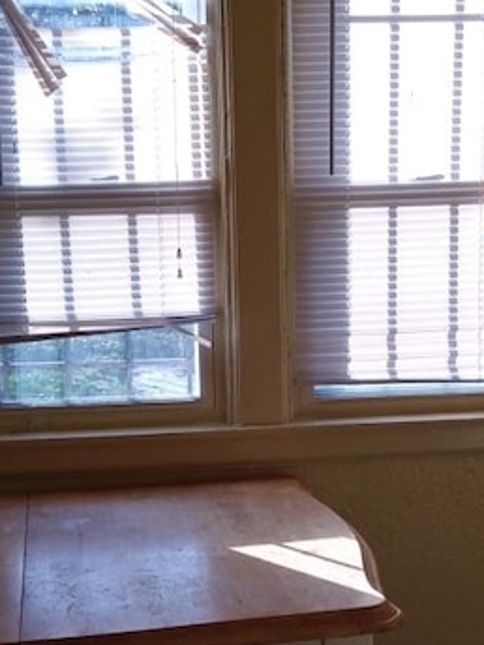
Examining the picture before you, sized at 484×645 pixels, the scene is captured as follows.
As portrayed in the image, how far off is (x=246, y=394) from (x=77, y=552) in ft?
2.20

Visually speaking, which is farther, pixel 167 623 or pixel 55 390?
pixel 55 390

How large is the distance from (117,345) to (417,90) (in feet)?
3.21

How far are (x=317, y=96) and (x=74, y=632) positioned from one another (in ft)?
4.77

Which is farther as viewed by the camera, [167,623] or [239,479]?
[239,479]

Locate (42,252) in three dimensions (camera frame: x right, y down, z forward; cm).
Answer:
(-48, -17, 273)

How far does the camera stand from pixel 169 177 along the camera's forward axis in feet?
9.00

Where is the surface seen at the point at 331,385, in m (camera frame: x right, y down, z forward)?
(0.23, 0.16, 2.83)

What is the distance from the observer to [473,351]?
2849mm

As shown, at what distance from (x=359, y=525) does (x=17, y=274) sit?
107 cm

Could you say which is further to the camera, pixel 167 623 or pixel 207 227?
pixel 207 227

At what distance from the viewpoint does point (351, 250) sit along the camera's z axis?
2799 mm

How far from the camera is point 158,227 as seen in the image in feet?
9.05

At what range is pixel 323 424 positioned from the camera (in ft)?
9.18

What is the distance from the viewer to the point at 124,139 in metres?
2.71

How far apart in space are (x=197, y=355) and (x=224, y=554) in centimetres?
71

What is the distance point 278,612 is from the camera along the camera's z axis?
76.1 inches

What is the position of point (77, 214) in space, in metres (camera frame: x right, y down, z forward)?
(-0.40, -0.26, 2.73)

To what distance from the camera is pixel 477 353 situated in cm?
285

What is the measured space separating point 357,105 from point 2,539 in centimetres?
132

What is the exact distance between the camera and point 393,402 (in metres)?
2.86
